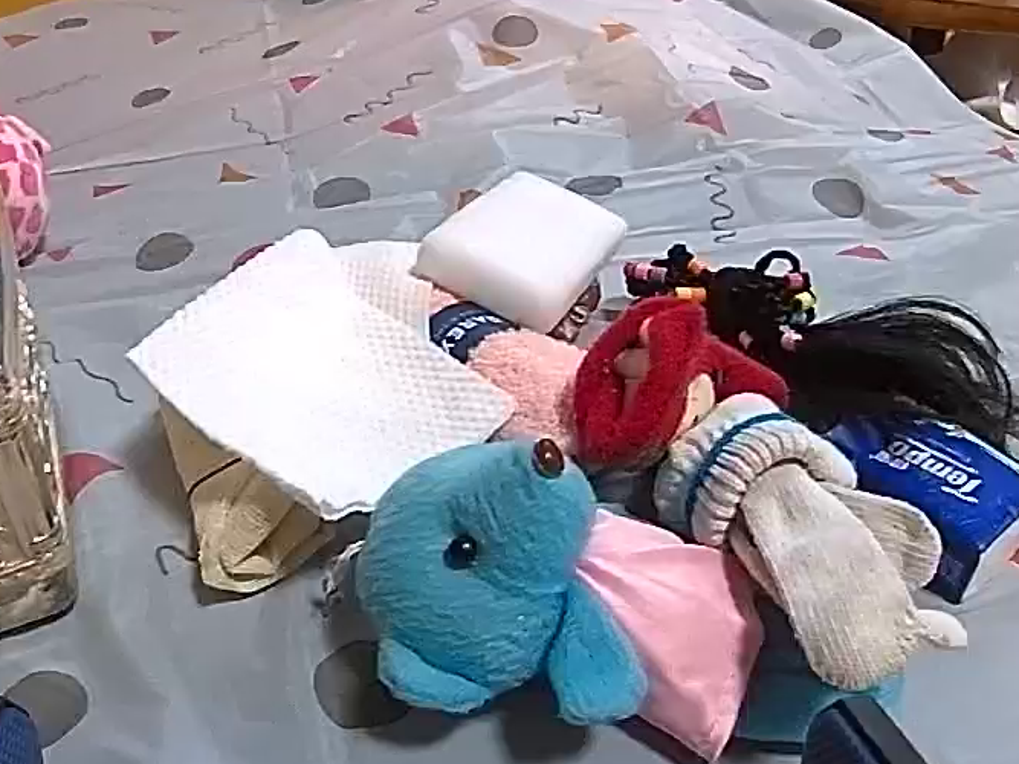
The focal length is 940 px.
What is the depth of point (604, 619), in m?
0.23
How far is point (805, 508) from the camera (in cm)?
23.9
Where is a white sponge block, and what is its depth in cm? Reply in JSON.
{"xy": [521, 249], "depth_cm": 35.3}
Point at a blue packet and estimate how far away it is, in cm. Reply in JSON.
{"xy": [972, 491], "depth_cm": 26.4}
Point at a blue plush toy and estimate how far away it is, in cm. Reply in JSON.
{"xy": [471, 587], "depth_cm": 22.8}
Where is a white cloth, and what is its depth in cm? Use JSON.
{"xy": [284, 367], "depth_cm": 30.0}
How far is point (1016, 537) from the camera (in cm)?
26.3
